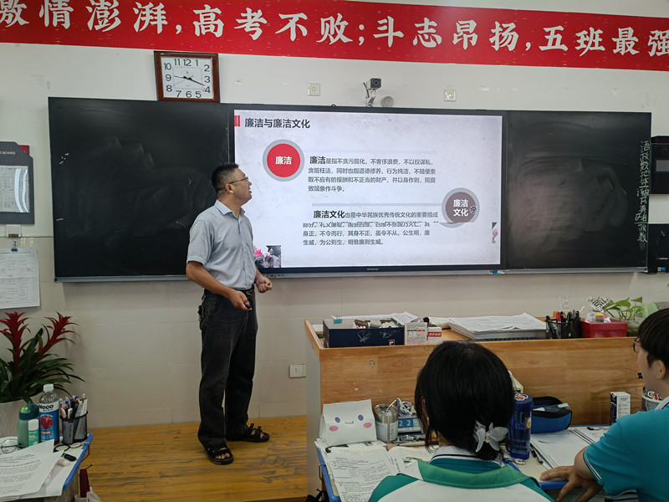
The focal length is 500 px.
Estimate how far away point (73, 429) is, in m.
1.841
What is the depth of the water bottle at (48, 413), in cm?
182.4
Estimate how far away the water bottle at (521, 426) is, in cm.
172.7
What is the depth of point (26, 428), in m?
1.810
